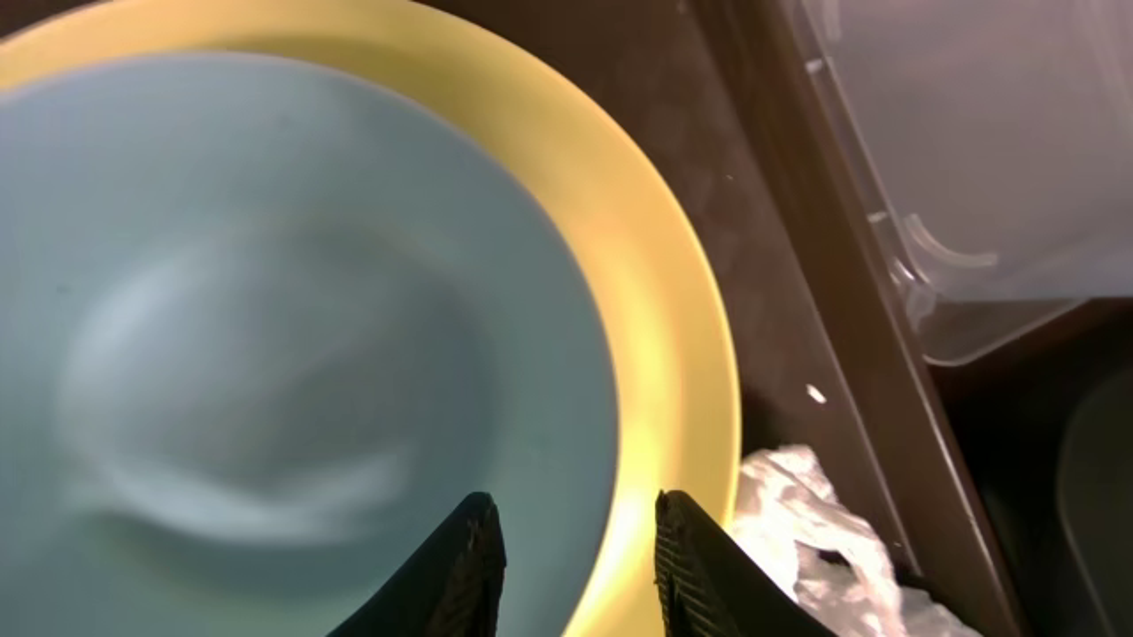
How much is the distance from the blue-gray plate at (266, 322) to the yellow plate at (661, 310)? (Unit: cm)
9.3 centimeters
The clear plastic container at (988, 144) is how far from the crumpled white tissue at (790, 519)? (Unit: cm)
12.4 centimeters
